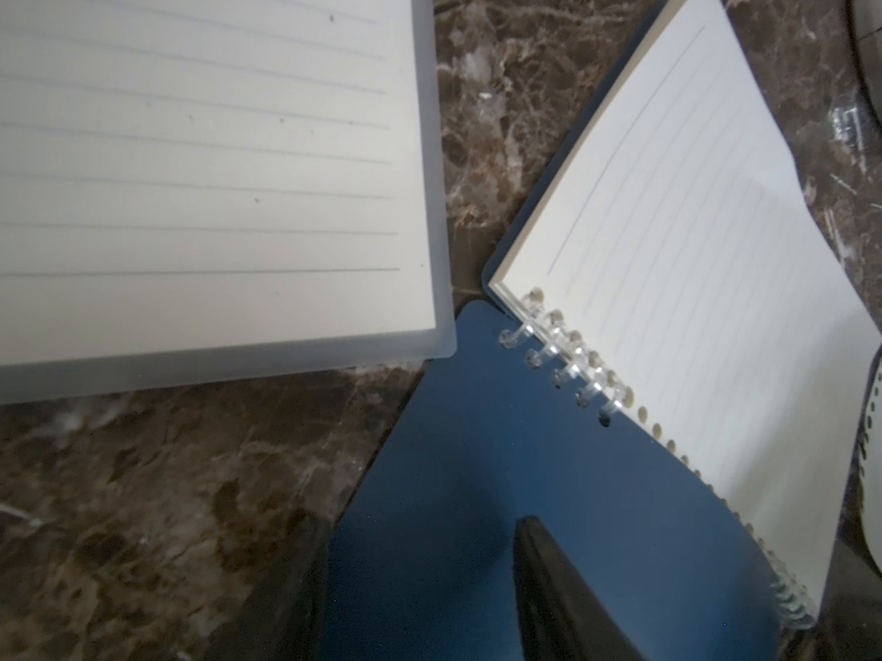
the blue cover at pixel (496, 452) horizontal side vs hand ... Right.
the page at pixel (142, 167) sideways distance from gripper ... Left by 57 mm.
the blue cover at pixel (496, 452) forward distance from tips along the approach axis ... 24 mm.
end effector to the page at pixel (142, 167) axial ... 24 mm.
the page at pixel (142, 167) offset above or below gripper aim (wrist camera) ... Up by 76 mm.
